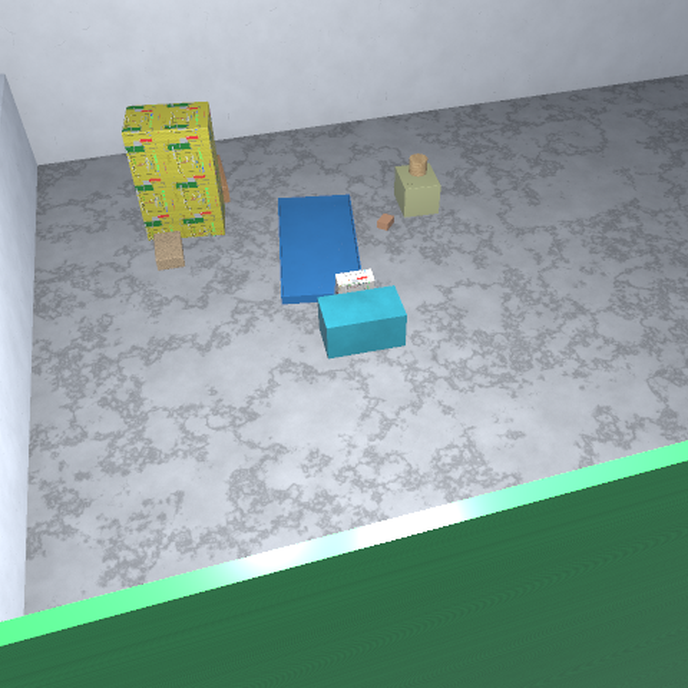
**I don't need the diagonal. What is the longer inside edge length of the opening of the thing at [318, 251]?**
289 millimeters.

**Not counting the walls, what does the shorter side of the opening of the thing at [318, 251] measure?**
136 millimeters.

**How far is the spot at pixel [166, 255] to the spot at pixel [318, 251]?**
269 millimeters.

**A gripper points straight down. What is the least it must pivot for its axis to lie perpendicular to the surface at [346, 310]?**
0 deg.

